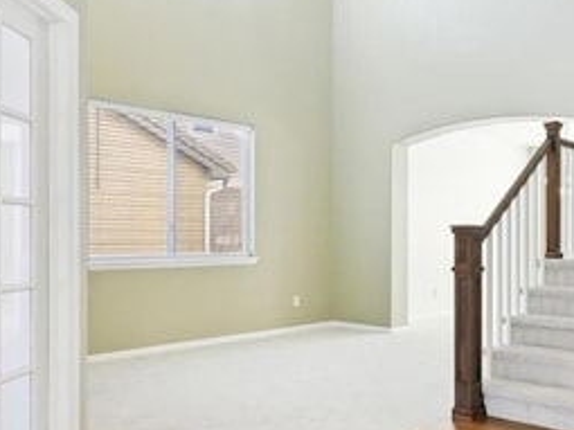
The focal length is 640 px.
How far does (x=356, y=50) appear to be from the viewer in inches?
299

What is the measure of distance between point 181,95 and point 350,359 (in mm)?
2972

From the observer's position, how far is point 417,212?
329 inches

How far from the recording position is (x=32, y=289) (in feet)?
9.03

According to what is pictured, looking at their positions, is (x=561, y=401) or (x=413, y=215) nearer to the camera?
(x=561, y=401)

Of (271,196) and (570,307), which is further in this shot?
(271,196)

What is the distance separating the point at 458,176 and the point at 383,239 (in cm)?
240

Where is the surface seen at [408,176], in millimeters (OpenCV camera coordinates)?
(1459, -446, 7424)

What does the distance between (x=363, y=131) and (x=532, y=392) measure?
4536 mm

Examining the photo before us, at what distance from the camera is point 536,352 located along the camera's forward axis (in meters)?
3.59

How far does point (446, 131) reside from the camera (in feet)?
22.0

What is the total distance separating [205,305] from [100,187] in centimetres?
149

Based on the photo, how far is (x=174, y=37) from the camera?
254 inches

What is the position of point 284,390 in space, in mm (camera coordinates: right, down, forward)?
(17, 1233, 4565)

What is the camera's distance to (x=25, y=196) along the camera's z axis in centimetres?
273

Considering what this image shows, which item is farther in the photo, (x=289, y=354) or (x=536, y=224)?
(x=289, y=354)

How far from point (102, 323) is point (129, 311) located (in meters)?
0.25

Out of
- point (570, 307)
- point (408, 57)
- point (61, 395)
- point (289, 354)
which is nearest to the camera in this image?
point (61, 395)

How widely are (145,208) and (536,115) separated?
3.75 m

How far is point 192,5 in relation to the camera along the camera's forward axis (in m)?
6.59

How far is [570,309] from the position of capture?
3.82 metres

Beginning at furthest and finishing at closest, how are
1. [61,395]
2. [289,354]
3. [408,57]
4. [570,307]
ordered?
[408,57] → [289,354] → [570,307] → [61,395]

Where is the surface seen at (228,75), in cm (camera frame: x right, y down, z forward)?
(-53, -142, 687)
